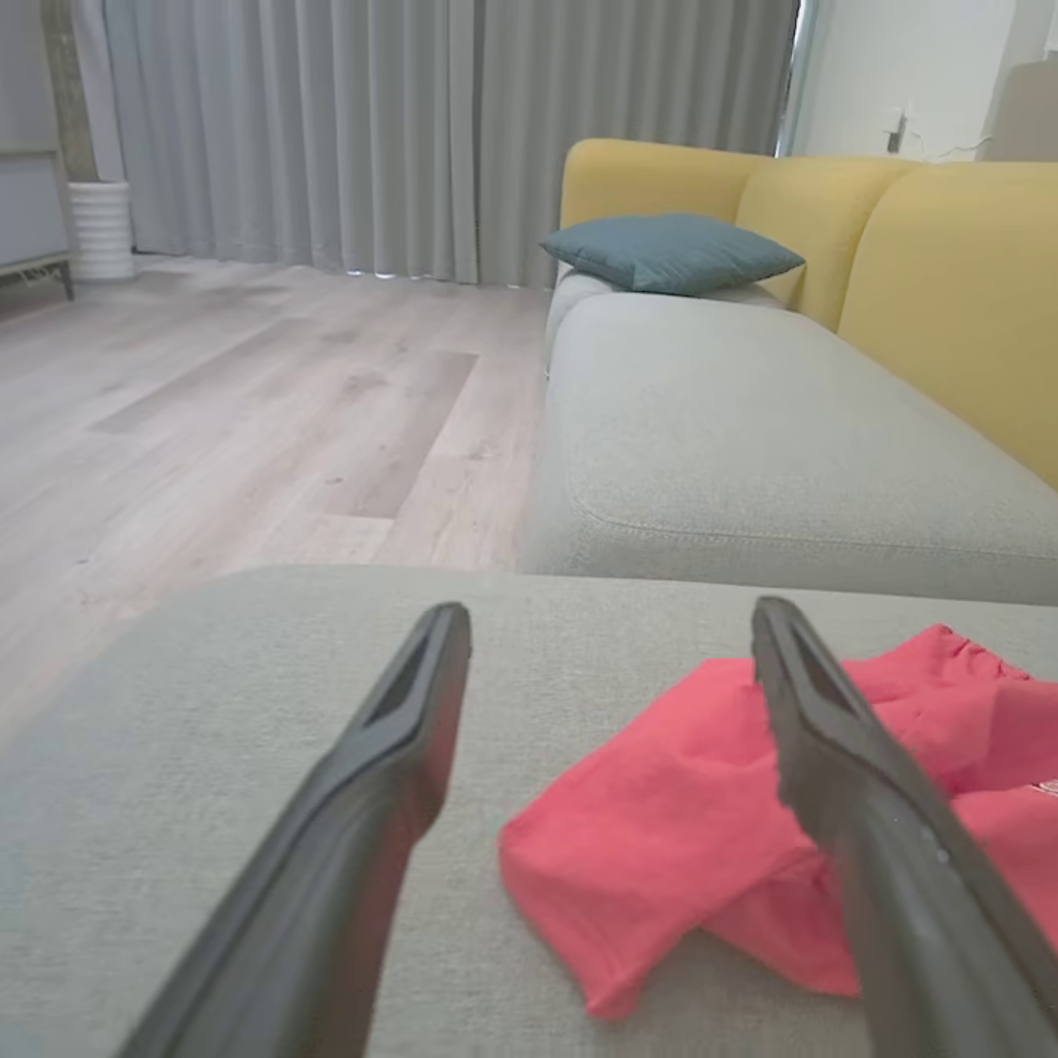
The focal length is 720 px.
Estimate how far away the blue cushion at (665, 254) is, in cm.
176.3
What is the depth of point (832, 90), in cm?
262.1
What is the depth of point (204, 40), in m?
3.02
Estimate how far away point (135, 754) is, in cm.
30.4
